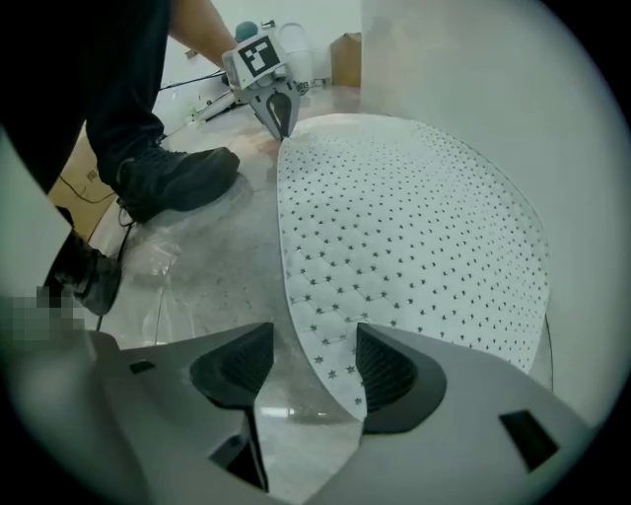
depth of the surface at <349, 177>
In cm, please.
About 18.4 cm.
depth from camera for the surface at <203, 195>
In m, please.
I'd estimate 0.185 m.
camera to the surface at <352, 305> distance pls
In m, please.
Roughly 0.107 m from the viewpoint.
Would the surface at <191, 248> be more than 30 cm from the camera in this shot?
no
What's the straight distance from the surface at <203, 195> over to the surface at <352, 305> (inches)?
Around 9.5 in, point to point.
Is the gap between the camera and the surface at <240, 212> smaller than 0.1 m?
no
